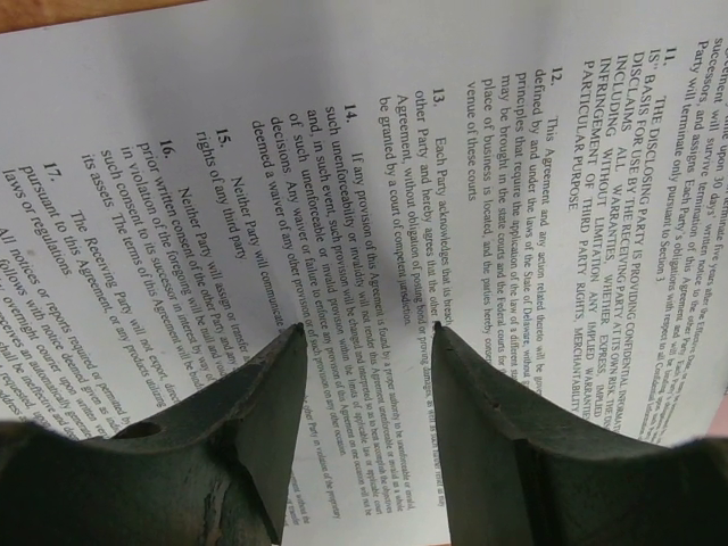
**Question:** How far back from the lens is the files at pixel (223, 124), in inches?
**Answer:** 4.5

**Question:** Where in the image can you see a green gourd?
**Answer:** not found

